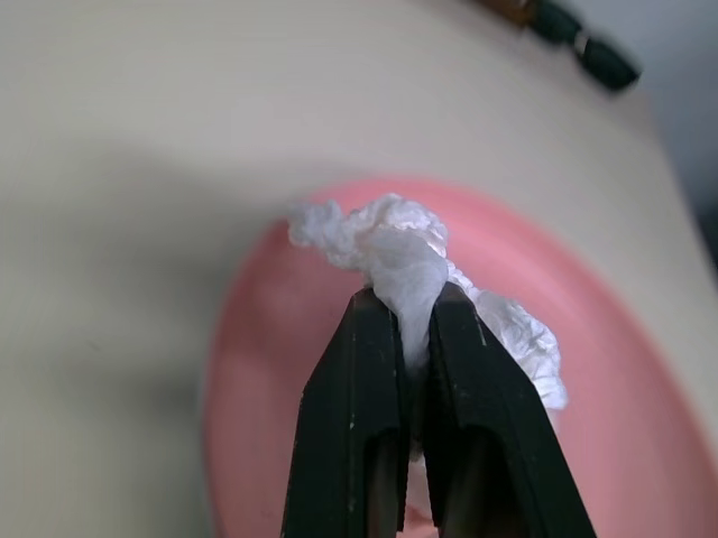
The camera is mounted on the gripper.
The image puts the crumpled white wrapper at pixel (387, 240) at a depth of 0.089 m.
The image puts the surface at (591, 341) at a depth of 0.227 m.
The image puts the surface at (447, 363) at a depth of 0.064 m.
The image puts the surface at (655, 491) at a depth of 0.184 m.
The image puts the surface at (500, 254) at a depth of 0.234 m.
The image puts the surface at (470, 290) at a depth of 0.116 m.
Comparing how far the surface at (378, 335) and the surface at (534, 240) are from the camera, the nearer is the surface at (378, 335).
